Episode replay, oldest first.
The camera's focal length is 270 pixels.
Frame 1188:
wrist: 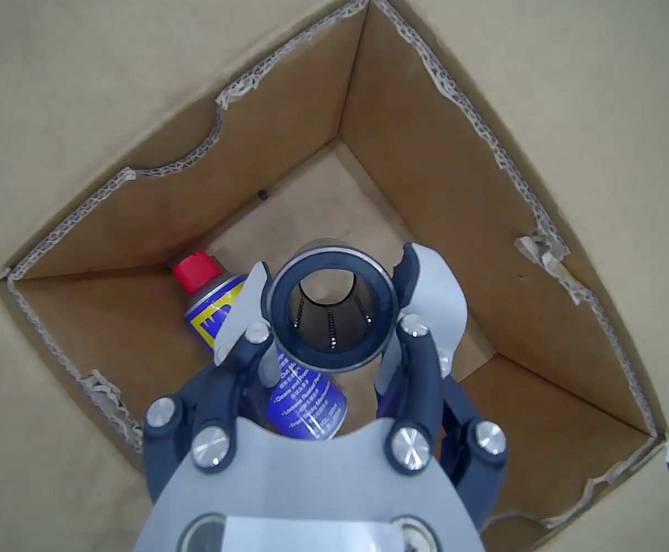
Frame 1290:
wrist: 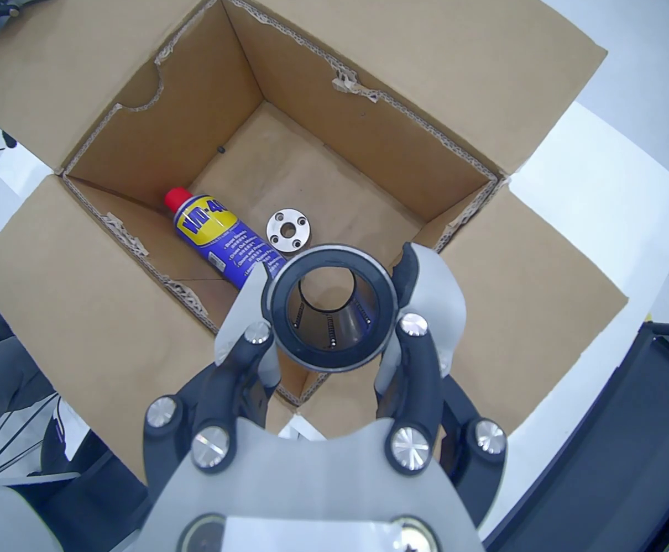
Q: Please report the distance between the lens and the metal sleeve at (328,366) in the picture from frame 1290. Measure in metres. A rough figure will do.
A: 0.11 meters.
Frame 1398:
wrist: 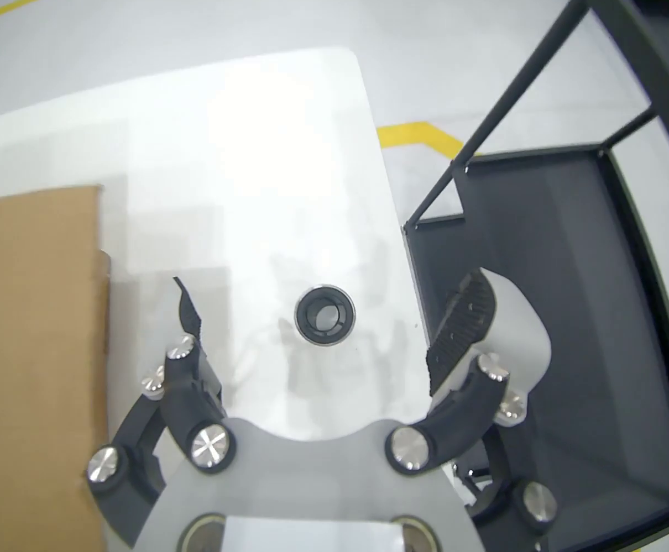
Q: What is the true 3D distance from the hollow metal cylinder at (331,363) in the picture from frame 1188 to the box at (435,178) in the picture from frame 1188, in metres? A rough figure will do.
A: 0.14 meters.
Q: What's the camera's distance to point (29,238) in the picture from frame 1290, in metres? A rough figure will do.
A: 0.20 meters.
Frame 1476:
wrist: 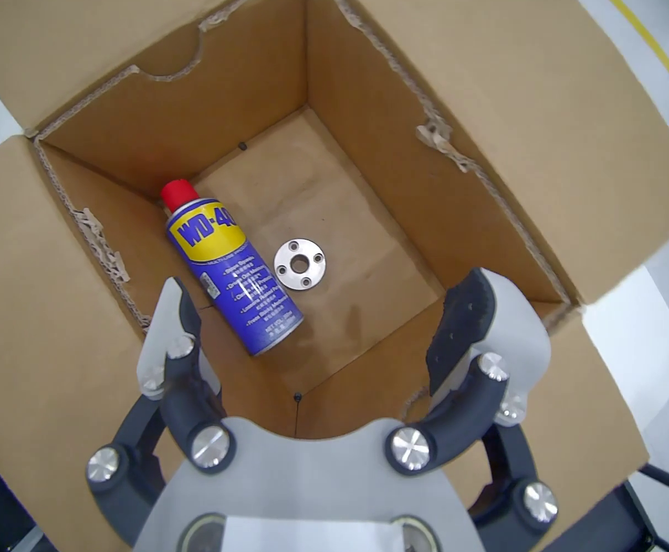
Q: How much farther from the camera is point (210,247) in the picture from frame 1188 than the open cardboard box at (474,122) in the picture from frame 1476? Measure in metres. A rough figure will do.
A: 0.10 meters.
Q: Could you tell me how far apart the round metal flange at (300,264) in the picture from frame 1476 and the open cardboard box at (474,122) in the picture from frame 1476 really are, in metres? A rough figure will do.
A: 0.21 meters.
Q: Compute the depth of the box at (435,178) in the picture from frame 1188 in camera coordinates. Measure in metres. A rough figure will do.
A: 0.18 meters.
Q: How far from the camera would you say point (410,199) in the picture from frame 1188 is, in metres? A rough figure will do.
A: 0.23 meters.
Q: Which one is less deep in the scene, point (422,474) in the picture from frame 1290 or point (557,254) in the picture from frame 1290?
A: Point (422,474) in the picture from frame 1290.
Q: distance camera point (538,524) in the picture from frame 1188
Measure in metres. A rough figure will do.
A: 0.16 meters.
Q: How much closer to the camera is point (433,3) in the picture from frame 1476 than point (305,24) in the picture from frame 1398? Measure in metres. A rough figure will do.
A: 0.97 meters.
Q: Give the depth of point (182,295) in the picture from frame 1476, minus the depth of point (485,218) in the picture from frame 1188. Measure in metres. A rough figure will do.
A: -0.07 meters.
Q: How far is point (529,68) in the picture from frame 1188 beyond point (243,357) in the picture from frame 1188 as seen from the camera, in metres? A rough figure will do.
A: 0.03 meters.
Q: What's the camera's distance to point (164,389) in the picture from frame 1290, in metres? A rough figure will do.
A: 0.19 meters.
